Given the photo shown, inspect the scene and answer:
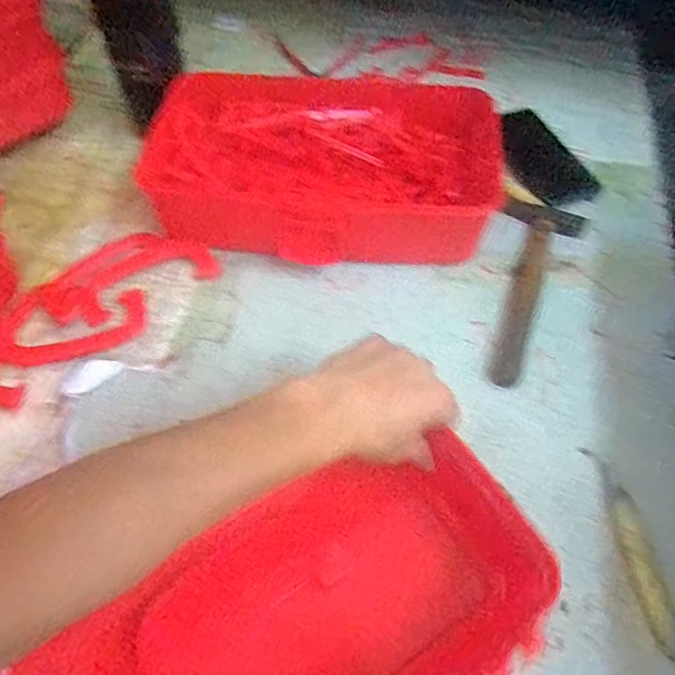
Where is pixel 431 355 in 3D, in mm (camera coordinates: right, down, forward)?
(89, 17, 511)

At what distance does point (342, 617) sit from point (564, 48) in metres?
0.805

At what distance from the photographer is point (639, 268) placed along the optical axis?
0.558 metres

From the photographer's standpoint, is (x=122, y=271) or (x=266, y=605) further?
(x=122, y=271)

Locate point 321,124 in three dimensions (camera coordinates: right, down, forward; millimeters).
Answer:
(-18, -237, 607)

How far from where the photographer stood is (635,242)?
0.571 metres

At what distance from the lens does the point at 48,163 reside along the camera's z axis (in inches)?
25.54

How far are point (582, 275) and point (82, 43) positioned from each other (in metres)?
0.638

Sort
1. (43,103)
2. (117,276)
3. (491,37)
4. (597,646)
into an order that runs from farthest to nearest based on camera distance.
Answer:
(491,37), (43,103), (117,276), (597,646)

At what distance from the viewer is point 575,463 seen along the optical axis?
0.449 meters

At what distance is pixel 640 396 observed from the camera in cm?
48.9

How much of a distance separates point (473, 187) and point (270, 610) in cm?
43.4

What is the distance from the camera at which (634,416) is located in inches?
18.87

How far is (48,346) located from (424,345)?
0.351 metres

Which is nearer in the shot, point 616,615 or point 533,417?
point 616,615

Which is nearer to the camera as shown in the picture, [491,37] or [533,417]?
[533,417]

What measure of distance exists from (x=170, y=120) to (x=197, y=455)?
1.392 ft

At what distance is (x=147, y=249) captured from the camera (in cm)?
56.5

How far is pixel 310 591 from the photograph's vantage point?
0.399 metres

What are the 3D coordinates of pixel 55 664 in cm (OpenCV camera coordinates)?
(-18.0, 20.9, 34.6)

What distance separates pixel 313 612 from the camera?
39.2 centimetres

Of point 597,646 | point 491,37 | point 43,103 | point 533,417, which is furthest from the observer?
point 491,37

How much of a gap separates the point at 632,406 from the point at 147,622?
1.414ft
